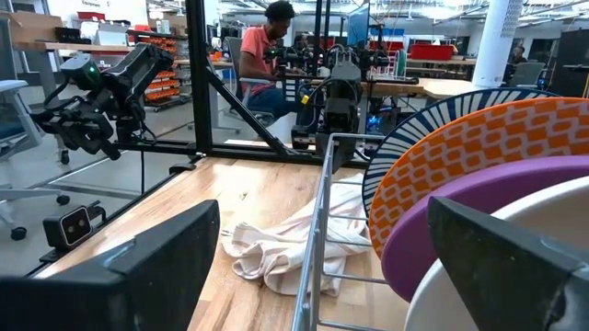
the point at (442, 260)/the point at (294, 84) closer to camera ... the point at (442, 260)
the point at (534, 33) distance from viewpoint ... 14.9 feet
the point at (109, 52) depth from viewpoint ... 9.7 feet
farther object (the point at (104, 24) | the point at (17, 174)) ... the point at (104, 24)
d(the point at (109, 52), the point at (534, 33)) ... 19.1 feet
